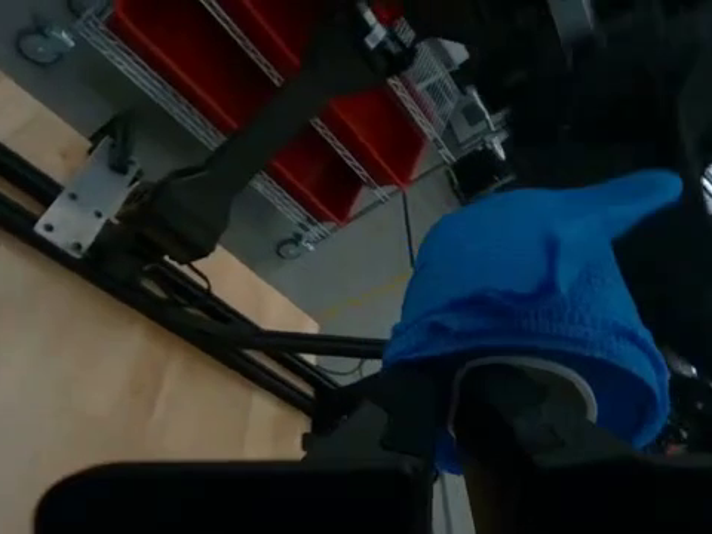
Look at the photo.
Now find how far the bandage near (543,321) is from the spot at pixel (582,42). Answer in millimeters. The distance is about 105 mm.
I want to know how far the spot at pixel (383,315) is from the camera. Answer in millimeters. Somewhere near 2891 mm.
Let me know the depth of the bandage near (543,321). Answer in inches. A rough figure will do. Maybe 3 in.
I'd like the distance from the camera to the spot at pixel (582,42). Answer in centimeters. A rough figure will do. That's 14 cm.
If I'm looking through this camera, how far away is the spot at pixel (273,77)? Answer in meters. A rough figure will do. Maybe 1.71 m.
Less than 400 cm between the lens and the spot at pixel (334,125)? yes
